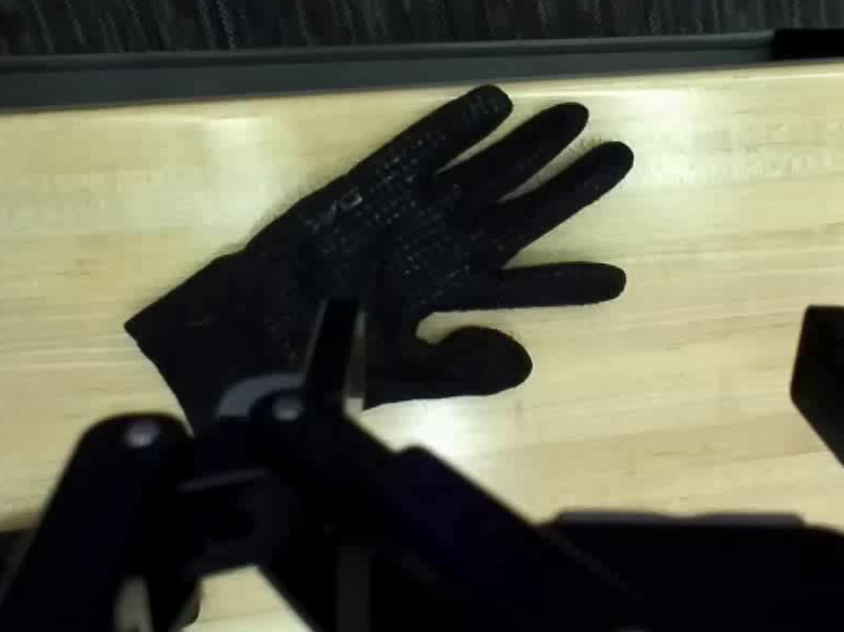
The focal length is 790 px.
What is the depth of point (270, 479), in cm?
10.8
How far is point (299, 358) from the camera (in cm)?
35.9
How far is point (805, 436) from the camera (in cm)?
42.9
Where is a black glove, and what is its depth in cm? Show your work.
Location: (400, 239)
Endpoints: (336, 178), (481, 393)
Span in pixels = √((481 - 336)² + (393 - 178)²) = 259 px
Real span ≈ 12.0 cm
Depth = focal length × real span / span in pixels = 790 × 12.0 / 259 = 36.6 cm
